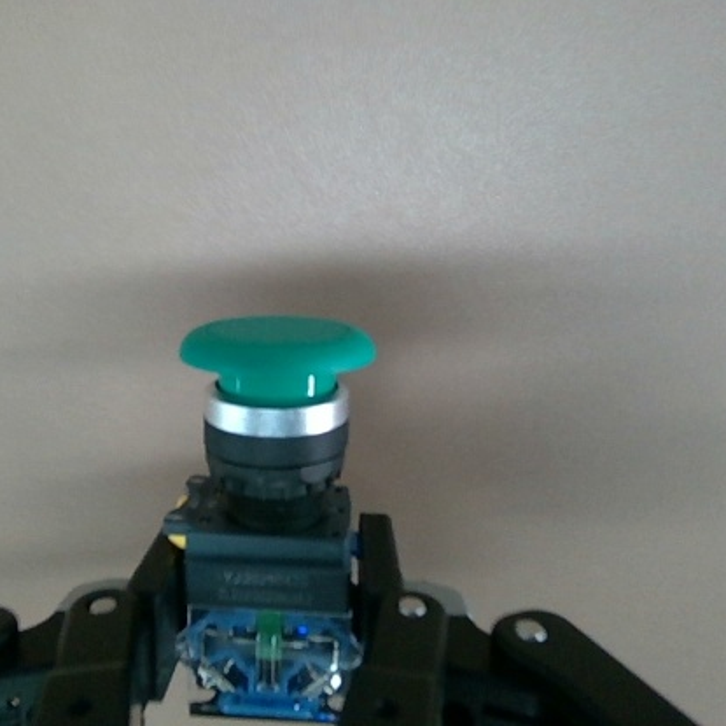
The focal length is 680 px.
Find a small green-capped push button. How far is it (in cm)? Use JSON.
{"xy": [273, 359], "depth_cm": 13.0}
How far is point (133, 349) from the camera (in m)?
0.234
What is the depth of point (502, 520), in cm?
23.3
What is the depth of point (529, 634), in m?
0.107
